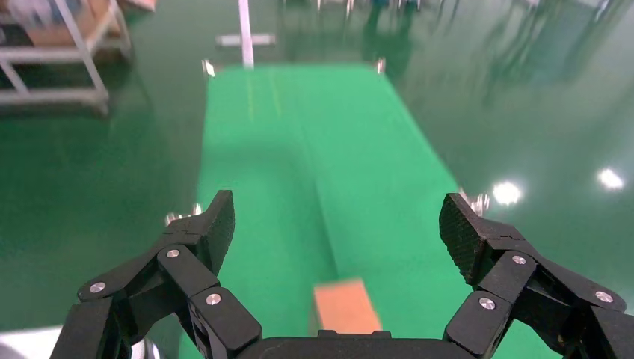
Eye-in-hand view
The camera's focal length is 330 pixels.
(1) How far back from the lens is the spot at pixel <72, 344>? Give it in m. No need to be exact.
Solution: 0.07 metres.
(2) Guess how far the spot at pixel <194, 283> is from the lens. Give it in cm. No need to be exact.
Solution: 9 centimetres.
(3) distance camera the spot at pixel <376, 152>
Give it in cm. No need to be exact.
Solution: 73 centimetres.
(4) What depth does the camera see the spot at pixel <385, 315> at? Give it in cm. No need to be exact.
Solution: 50 centimetres.
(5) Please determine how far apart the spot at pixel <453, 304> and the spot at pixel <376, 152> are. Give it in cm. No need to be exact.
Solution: 35 centimetres.
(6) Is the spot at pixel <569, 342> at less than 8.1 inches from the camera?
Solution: Yes.
